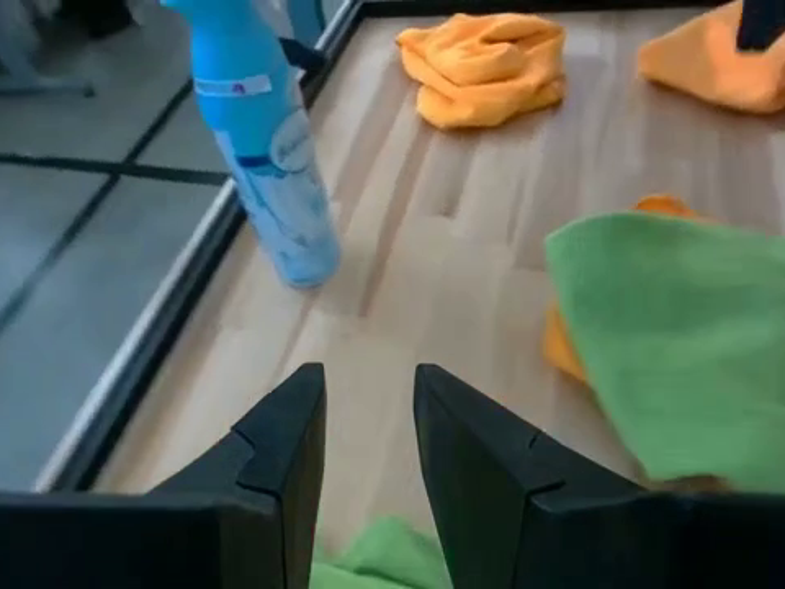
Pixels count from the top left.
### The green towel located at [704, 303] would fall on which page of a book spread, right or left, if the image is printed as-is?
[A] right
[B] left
[A]

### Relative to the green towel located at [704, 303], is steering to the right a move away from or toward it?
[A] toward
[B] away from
[A]

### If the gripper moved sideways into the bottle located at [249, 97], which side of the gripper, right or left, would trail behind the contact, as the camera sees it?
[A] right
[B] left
[A]

